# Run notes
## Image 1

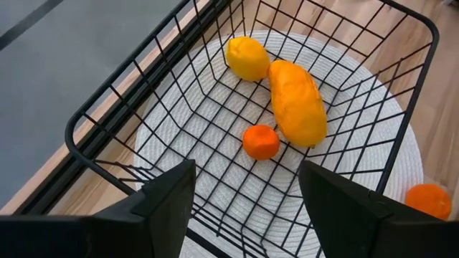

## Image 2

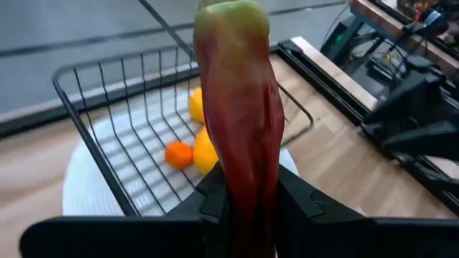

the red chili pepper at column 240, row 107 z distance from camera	3.1 inches.
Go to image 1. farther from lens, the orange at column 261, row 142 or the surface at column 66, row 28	The surface at column 66, row 28.
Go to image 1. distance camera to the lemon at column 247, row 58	11.7 inches.
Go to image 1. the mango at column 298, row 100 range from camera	10.3 inches.
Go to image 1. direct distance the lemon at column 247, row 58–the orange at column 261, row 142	4.4 inches.
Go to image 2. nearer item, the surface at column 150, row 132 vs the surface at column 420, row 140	The surface at column 420, row 140.
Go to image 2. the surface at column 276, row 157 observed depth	3.2 inches.
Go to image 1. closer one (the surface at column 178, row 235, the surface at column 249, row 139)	The surface at column 178, row 235.
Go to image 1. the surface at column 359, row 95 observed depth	12.0 inches.
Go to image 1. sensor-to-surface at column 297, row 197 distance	11.1 inches.
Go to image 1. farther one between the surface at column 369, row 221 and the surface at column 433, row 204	The surface at column 433, row 204.
